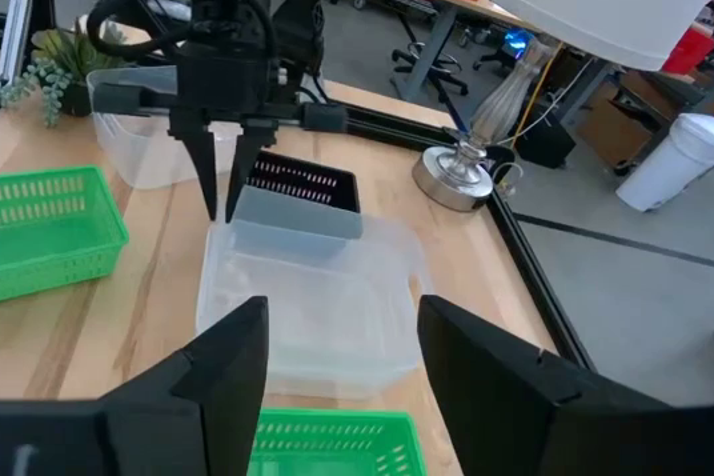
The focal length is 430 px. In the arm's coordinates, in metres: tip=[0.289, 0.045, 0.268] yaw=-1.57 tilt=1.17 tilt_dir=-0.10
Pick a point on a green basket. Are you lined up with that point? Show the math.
Green basket: at (20, 234)
Where the gripper would land if lowered vertically: below the picture
Error right in the picture ~ -0.231 m
Error up in the picture ~ 0.239 m
Picture right, in the arm's axes = (cos(yaw), sin(yaw)) = (cos(-1.57), sin(-1.57)) = (0.001, -1.000)
Picture up, in the arm's axes = (-sin(yaw), cos(yaw)) = (1.000, 0.001)
Move = error right * picture right + error up * picture up = -0.231 * (0.001, -1.000) + 0.239 * (1.000, 0.001) = (0.239, 0.231) m
New position = tip + move = (0.289, 0.045) + (0.239, 0.231) = (0.528, 0.276) m
Length of the move = sqrt(0.239**2 + 0.231**2) = 0.332 m
Lined up (within 0.02 m)? 0.332 >= 0.02, so no
